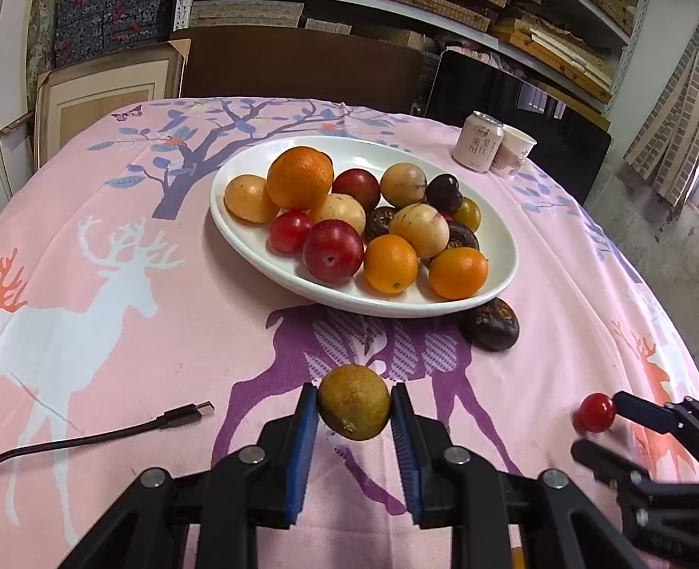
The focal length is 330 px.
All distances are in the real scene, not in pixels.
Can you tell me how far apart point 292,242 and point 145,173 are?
0.21 metres

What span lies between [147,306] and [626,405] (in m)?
0.34

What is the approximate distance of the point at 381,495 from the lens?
0.13 m

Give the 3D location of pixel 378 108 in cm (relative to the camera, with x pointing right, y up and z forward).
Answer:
(10.5, 65.4, 108.9)

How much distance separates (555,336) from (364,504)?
0.21 metres

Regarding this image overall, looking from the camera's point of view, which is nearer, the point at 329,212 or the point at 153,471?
the point at 153,471

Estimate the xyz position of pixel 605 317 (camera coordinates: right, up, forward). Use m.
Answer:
(0.271, -0.028, 0.270)

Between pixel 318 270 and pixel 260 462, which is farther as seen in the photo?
pixel 318 270

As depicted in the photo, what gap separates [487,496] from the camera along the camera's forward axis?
5.8 cm

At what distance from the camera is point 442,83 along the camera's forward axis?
0.96 metres

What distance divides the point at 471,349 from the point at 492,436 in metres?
0.06

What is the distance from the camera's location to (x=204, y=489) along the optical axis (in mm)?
64

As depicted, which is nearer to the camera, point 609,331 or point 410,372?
point 410,372

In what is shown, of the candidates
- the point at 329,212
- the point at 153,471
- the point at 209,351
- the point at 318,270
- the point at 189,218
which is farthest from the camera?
the point at 189,218

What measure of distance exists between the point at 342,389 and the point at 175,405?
9.4 centimetres

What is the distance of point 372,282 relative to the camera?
205 mm

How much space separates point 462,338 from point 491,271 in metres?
0.06

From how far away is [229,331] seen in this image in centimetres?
18.2

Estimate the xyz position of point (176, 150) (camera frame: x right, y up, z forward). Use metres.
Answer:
(-0.204, 0.163, 0.330)

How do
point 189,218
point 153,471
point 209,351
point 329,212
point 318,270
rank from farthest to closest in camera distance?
point 189,218 → point 329,212 → point 318,270 → point 209,351 → point 153,471

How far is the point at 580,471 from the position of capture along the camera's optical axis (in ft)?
0.50

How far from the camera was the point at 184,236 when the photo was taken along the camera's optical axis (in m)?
0.23

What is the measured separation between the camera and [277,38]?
0.86m
